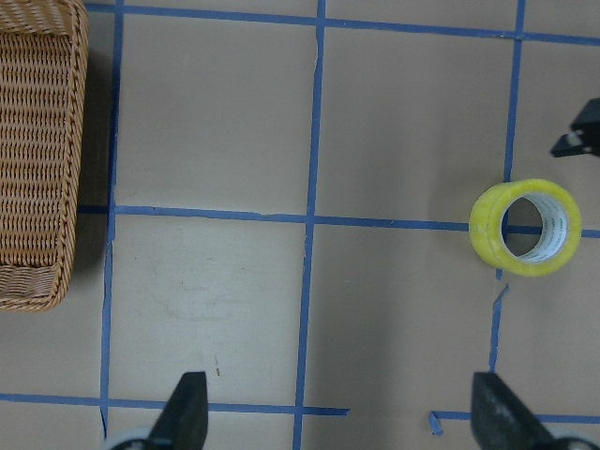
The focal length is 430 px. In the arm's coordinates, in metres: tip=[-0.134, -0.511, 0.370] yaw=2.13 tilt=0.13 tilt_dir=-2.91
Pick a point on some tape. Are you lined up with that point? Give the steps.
Tape: at (557, 246)
Where the gripper would land: (303, 275)
Offset right in the picture ≈ 0.294 m
Offset up in the picture ≈ 0.031 m
Picture right, in the arm's axes = (cos(yaw), sin(yaw)) = (cos(2.13), sin(2.13)) = (-0.531, 0.848)
Picture up, in the arm's axes = (-sin(yaw), cos(yaw)) = (-0.848, -0.531)
Move = offset right · picture right + offset up · picture up = 0.294 · (-0.531, 0.848) + 0.031 · (-0.848, -0.531) = (-0.182, 0.233) m
Goal = tip + move = (-0.134, -0.511) + (-0.182, 0.233) = (-0.316, -0.278) m
Distance to move = √((-0.182)² + 0.233²) = 0.296 m
Lined up (within 0.02 m)? 0.296 ≥ 0.02, so no
